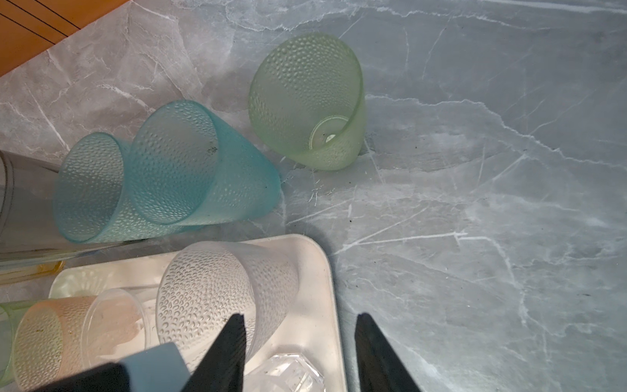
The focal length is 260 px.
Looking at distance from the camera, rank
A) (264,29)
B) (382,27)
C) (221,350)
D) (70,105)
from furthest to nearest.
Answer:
(70,105) > (264,29) > (382,27) > (221,350)

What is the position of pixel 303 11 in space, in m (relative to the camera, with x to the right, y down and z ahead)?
(-0.011, -0.198, 0.282)

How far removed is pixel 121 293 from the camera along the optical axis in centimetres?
21.0

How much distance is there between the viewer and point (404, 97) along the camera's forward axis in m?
0.237

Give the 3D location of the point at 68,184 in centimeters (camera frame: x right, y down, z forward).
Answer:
(-19.8, -0.9, 19.9)

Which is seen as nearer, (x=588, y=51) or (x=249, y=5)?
(x=588, y=51)

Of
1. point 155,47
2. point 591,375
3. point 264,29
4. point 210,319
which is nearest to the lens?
point 210,319

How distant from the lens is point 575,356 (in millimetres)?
184

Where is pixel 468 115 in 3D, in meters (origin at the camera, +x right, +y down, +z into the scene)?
(0.132, -0.065, 0.219)

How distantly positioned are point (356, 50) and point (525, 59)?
143 mm

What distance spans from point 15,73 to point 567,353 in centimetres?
86.4

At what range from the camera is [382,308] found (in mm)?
223

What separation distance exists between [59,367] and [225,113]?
265 mm

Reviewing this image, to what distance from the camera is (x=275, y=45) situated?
0.948 feet

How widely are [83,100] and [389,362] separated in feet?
1.742

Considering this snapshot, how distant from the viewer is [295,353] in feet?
0.778

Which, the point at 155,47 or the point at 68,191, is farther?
the point at 155,47

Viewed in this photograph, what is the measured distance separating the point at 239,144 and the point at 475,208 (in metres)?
0.190

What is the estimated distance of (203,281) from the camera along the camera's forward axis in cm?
16.0

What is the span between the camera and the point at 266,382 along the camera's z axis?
24.2cm

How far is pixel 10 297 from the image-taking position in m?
0.379

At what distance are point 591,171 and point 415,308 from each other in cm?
15.8

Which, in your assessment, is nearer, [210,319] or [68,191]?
[210,319]
